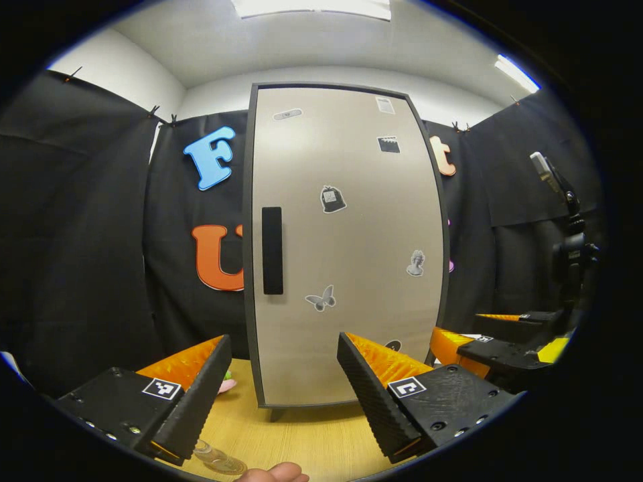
Depth order question: does point x=357, y=301 come after point x=241, y=300 going away from the camera? Format: JSON
=> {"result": false}
In this image, which is closer: point x=346, y=167 or point x=355, y=341? Format: JSON
=> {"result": "point x=355, y=341"}
Tell me which of point x=312, y=295 and point x=183, y=228 is more distant from the lens. Format: JSON
=> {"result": "point x=183, y=228"}
Give the 3D distance separating point x=312, y=295 and point x=357, y=301. In m, please. Round it. Format: JSON
=> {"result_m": 0.07}
Could you tell me how far apart point x=355, y=341 and point x=346, y=167 really are? In m, please. Round it. Format: JSON
=> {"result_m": 0.30}
